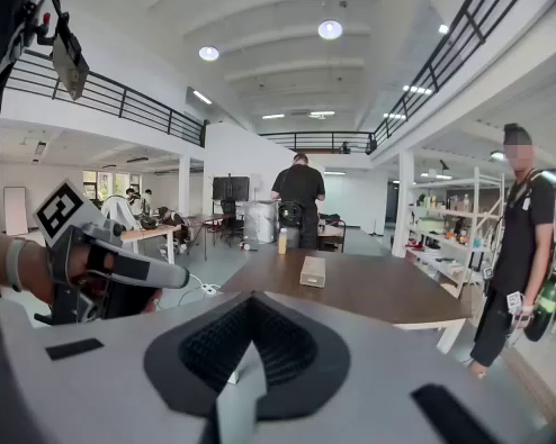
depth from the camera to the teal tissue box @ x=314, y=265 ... not in the image
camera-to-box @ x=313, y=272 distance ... 0.86 metres
